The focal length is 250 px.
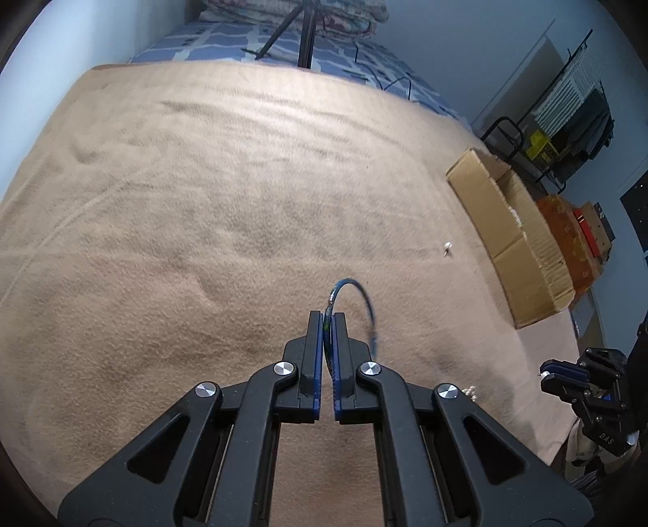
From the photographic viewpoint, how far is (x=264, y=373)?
7.5 cm

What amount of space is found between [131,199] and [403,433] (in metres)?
0.227

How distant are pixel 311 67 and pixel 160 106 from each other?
14.35 inches

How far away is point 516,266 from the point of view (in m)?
0.240

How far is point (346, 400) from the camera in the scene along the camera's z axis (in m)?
0.070

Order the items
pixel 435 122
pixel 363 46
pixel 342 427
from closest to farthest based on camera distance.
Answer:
pixel 342 427
pixel 435 122
pixel 363 46

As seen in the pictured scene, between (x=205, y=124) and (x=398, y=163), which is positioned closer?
(x=205, y=124)

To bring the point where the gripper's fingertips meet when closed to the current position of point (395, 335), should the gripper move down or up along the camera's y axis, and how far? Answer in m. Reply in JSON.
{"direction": "down", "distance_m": 0.026}

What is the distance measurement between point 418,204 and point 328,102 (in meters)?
0.207

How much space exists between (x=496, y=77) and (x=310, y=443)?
7.853 ft

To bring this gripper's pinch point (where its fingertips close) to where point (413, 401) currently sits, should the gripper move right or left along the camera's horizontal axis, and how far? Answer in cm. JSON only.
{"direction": "right", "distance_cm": 2.9}

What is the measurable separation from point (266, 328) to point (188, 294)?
0.184ft

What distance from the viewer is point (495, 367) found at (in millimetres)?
202

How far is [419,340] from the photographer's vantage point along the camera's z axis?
0.188 meters

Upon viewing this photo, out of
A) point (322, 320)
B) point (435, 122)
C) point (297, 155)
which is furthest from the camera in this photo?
point (435, 122)

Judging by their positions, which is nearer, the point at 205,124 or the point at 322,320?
the point at 322,320

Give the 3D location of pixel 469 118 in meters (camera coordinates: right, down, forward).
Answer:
(1.271, -1.217, 1.691)

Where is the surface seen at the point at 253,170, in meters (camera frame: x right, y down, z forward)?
(-0.065, -0.078, 0.214)

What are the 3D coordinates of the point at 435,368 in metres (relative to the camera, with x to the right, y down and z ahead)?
(0.093, 0.093, 0.180)

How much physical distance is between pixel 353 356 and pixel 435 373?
135 mm

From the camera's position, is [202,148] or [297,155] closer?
[202,148]

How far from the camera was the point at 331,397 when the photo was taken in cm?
14.6

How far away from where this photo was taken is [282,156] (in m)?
0.235

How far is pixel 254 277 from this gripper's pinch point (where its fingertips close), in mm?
64

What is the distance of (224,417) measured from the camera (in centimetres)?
6.3

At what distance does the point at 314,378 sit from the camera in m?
0.076

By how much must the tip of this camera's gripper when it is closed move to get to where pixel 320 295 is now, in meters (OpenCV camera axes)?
(-0.002, -0.007, 0.048)
